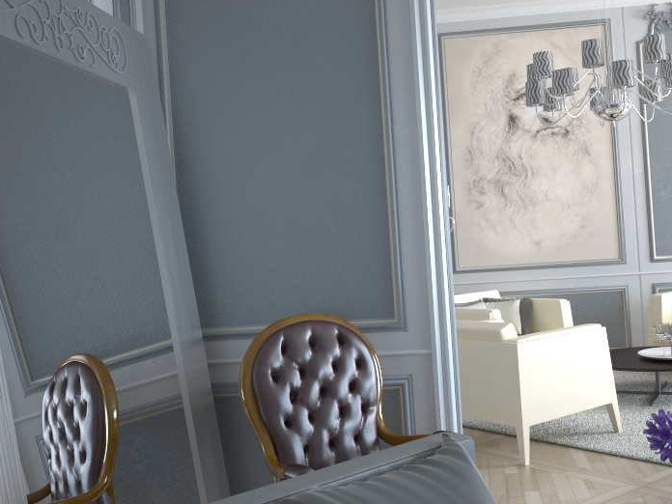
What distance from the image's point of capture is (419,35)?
291 centimetres

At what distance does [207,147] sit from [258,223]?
1.07 ft

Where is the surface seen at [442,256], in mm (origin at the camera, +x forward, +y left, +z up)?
(2916, -365, -15)

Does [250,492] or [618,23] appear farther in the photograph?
[618,23]

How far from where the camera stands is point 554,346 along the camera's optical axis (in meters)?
4.01

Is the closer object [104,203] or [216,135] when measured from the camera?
[104,203]

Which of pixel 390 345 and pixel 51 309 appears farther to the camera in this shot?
pixel 390 345

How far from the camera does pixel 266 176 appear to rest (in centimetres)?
299

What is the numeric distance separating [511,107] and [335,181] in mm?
3802

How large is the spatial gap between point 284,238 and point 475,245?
146 inches

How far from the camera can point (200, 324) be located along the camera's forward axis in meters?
2.93

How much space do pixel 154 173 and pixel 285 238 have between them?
50cm

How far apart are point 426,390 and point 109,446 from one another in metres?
1.15

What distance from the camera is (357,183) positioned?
2.94 meters

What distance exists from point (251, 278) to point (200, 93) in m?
0.68

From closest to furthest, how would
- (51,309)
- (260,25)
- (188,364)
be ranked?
(51,309), (188,364), (260,25)

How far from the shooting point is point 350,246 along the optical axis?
295 centimetres

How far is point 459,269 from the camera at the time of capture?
6493 millimetres

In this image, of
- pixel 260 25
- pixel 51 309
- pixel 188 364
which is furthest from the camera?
pixel 260 25

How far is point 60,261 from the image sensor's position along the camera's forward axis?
2082mm

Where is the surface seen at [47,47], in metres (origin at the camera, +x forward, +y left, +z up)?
(2.18, 0.73, 0.52)

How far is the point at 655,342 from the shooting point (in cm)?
565

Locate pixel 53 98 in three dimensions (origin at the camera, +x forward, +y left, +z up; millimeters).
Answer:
(2194, 714, 391)
